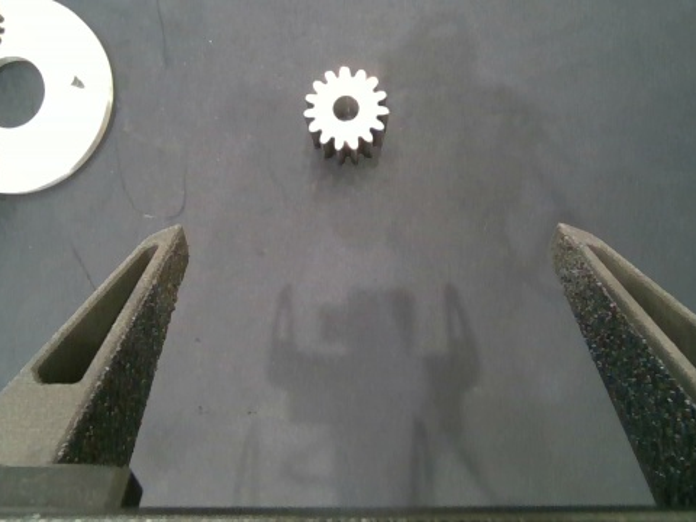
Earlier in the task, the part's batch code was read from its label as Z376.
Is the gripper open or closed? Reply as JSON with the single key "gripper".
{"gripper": "open"}
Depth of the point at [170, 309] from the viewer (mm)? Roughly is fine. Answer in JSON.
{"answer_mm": 117}
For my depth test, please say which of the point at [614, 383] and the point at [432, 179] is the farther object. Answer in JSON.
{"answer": "point at [432, 179]"}
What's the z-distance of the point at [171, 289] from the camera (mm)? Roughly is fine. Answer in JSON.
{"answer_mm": 117}
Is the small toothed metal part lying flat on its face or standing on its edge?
It is lying flat on its face.
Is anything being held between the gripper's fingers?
No, nothing is.
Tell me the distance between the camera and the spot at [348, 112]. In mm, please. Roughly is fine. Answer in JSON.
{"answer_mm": 296}
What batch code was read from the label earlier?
The batch code was Z376.
